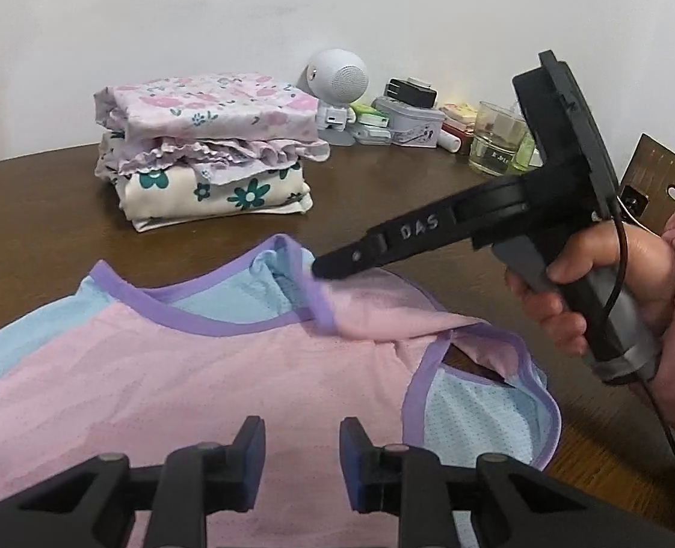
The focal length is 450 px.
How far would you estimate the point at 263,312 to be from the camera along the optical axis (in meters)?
0.28

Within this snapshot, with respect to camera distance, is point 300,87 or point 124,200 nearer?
point 124,200

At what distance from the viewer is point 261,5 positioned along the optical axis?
50.7 cm

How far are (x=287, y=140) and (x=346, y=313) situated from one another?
0.538 feet

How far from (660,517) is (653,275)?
15.9cm

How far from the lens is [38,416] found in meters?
0.17

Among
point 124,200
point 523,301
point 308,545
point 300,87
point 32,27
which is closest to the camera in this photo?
point 308,545

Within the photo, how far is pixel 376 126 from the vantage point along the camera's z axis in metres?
0.65

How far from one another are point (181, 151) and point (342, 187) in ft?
0.69

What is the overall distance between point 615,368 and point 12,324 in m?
0.36

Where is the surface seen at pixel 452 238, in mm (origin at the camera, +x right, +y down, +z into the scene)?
(59, -19, 223)

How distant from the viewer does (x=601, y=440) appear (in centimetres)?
25.4

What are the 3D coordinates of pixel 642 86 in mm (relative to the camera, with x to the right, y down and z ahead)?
(1129, -723, 1266)

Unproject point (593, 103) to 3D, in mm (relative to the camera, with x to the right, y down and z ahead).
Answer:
(773, -533, 1125)

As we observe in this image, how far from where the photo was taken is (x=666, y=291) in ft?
0.70

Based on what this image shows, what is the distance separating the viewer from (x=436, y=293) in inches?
13.76

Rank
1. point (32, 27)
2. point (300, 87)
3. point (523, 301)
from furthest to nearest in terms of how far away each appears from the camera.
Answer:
point (300, 87) > point (32, 27) > point (523, 301)

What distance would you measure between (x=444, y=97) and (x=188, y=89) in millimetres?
595

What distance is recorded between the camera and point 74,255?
286mm

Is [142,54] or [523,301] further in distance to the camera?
[142,54]

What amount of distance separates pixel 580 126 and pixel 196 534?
21.7 centimetres

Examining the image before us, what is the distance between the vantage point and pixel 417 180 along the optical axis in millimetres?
567
